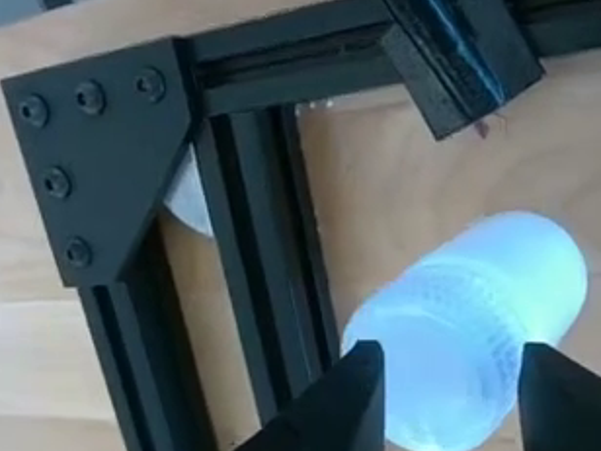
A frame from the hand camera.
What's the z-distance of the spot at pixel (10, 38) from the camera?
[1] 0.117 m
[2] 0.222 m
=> [2]
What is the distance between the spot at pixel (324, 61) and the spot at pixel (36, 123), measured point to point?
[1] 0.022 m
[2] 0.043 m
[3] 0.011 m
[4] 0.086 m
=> [4]
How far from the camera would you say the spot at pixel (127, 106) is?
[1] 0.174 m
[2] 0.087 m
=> [1]
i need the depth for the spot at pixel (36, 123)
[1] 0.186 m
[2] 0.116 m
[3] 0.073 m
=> [1]
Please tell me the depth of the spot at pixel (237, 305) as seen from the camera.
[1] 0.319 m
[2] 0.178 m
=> [2]
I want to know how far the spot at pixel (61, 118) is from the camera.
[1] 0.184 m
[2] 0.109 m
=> [1]
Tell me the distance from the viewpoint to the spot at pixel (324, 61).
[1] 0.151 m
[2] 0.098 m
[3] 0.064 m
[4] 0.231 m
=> [1]
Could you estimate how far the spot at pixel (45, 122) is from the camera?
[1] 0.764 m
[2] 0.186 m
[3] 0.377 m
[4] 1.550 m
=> [2]
